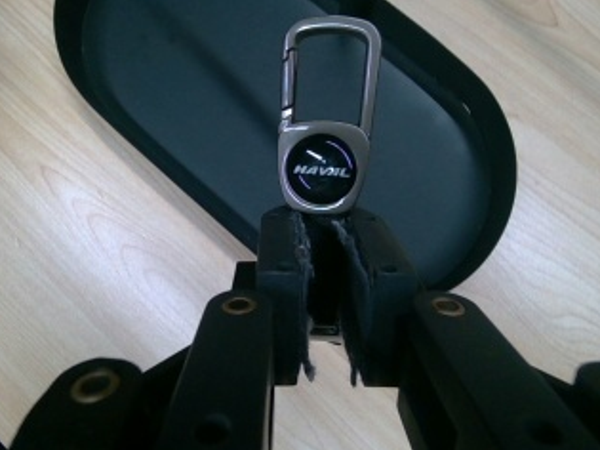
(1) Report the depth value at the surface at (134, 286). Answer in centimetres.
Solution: 25.3 centimetres
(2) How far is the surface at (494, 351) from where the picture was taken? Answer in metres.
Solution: 0.062 metres
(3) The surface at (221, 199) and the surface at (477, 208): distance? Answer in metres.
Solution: 0.154 metres
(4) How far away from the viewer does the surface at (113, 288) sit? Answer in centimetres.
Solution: 25.3 centimetres
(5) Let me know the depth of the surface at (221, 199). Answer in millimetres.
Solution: 254 millimetres
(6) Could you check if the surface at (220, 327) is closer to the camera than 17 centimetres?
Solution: Yes
